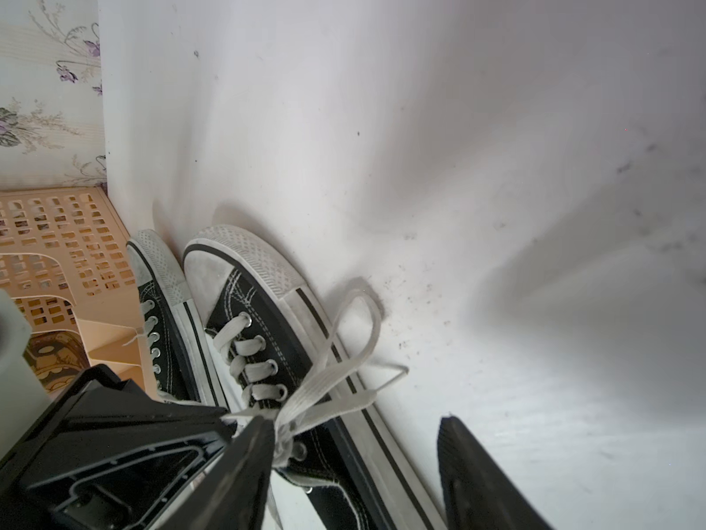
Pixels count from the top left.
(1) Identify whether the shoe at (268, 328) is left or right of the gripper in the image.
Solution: left
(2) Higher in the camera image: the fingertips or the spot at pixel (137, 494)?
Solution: the fingertips
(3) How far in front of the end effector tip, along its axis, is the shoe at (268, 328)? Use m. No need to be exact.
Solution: 0.08
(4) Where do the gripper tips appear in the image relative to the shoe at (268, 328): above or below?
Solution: below
